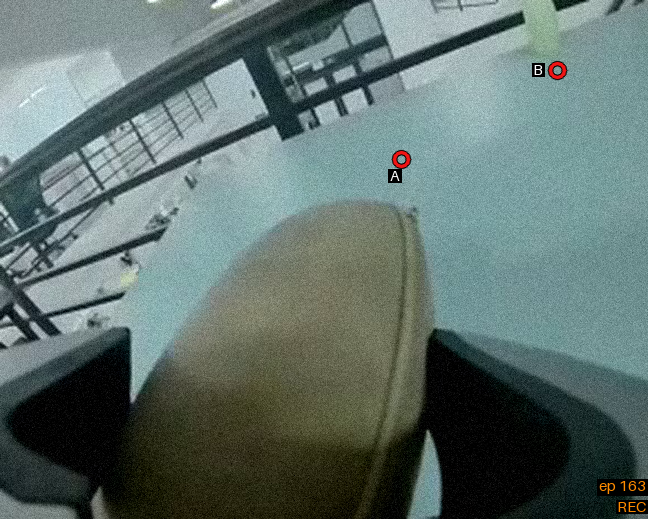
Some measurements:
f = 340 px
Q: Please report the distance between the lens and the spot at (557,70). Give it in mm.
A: Its depth is about 431 millimeters.
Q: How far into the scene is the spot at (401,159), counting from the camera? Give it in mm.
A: Its depth is about 441 millimeters.
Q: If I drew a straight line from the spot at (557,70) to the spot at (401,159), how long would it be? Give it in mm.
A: 311 millimeters
